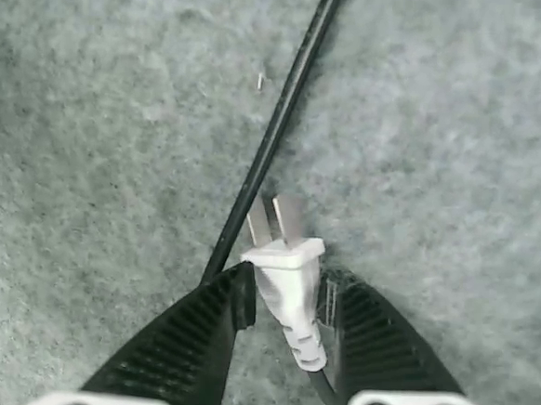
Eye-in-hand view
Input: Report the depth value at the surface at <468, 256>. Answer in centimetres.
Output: approximately 11.7 centimetres
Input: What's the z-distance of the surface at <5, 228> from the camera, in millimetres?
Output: approximately 182 millimetres
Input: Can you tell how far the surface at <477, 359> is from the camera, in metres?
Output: approximately 0.125 metres
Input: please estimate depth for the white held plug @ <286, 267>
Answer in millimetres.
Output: approximately 119 millimetres
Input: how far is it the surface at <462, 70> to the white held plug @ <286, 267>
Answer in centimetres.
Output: approximately 6.9 centimetres
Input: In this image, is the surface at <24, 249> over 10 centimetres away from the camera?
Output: yes
